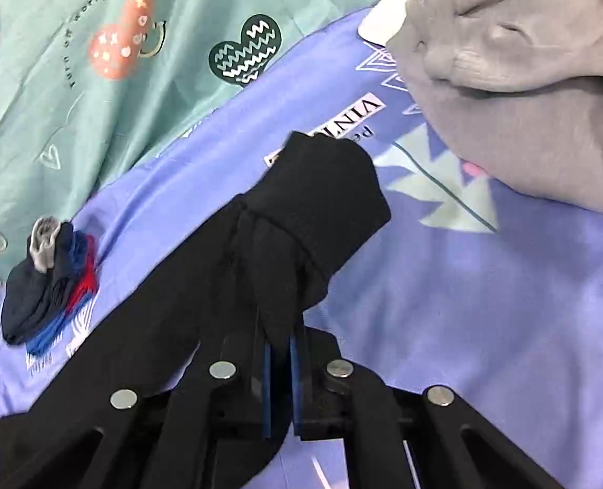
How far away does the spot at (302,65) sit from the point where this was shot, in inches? That's 18.2 inches.
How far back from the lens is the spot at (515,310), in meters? The camera is 0.196 meters from the spot at (515,310).
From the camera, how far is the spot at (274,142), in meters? Approximately 0.421 meters.
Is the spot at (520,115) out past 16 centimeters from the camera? Yes
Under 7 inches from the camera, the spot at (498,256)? No
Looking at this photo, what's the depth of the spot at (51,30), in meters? I'd say 0.330 meters.
